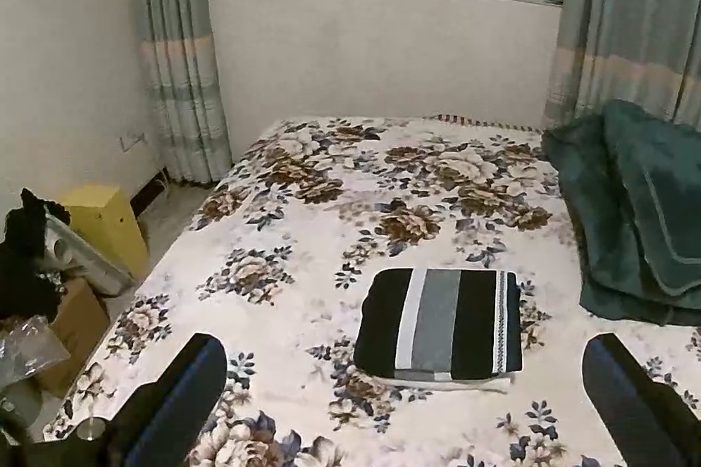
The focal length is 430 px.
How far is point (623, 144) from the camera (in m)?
0.95
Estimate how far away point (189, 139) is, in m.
1.89
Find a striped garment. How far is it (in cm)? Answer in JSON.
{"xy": [432, 327], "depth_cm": 73.2}
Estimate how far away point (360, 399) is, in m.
0.71
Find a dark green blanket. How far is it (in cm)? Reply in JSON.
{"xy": [695, 232], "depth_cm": 75.8}
